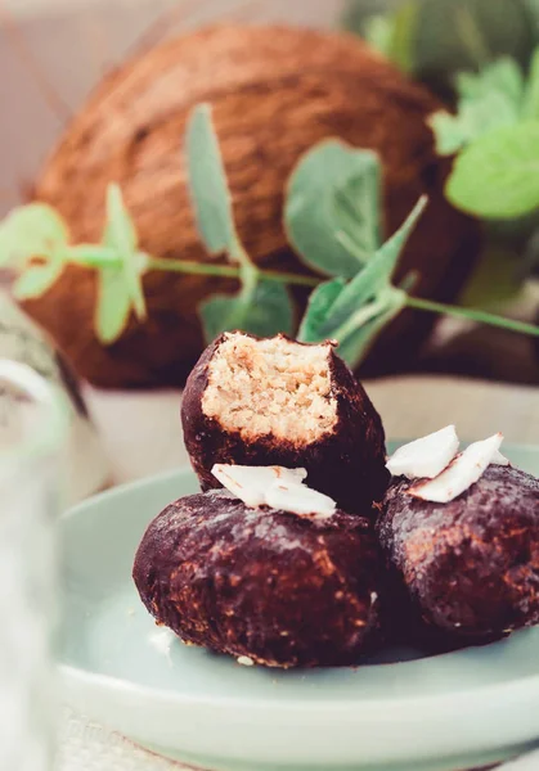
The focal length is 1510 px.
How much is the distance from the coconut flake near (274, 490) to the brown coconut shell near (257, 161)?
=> 17.4 centimetres
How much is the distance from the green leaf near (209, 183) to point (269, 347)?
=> 7.3 centimetres
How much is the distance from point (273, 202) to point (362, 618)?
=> 18.4 centimetres
